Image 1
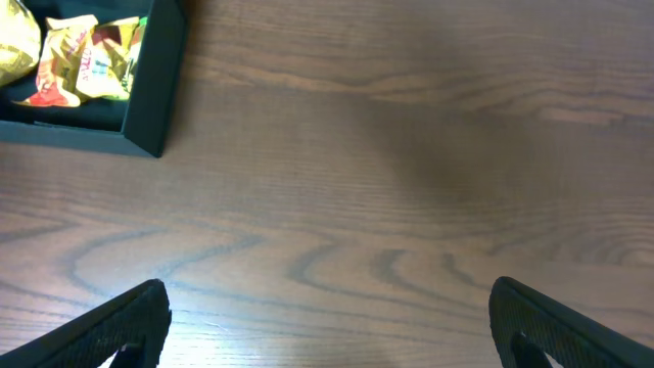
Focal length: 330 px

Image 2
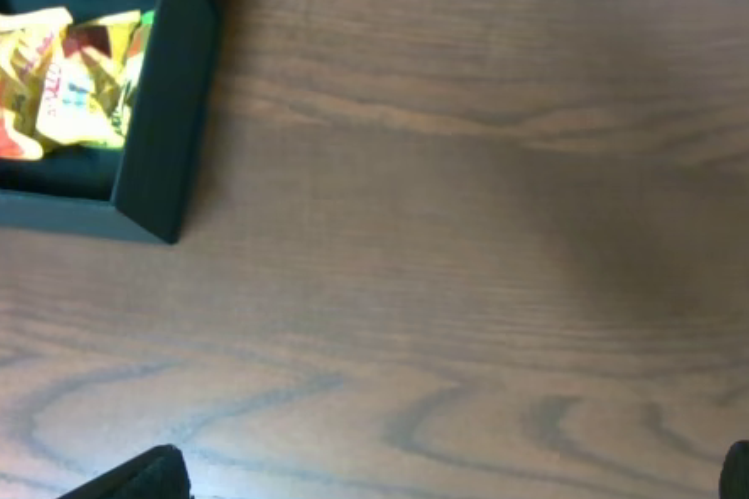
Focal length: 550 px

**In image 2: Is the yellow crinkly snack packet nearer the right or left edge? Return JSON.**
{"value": "left"}

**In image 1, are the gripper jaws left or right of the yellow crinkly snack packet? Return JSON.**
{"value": "right"}

